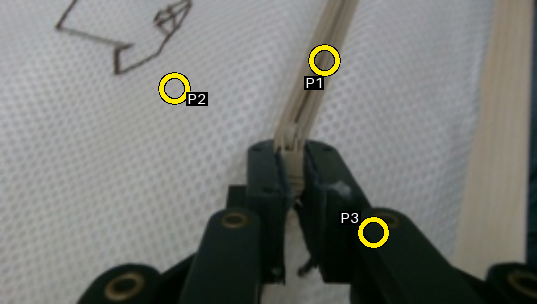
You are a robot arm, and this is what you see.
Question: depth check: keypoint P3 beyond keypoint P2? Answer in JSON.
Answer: {"value": false}

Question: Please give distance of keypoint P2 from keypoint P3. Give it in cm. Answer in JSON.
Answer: {"value_cm": 12}

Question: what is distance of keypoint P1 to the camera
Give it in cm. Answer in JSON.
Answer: {"value_cm": 14}

